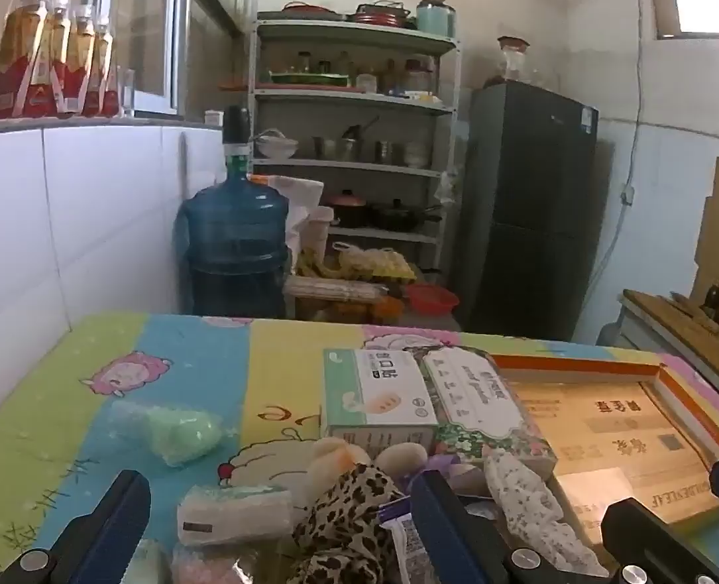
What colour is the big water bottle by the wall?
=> Translucent blue
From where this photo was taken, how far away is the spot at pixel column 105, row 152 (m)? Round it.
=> 0.52 m.
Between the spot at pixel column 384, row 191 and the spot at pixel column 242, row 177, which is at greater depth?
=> The spot at pixel column 384, row 191.
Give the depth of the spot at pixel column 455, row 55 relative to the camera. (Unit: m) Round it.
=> 1.78 m.
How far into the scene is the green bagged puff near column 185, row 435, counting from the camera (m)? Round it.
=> 0.24 m.
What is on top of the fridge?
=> A glass jar with a red lid is on top of the fridge.
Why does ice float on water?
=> Ice floats because it is less dense than liquid water.
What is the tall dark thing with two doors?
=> It is a refrigerator.
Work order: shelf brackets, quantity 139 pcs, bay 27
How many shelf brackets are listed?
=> 139 pcs
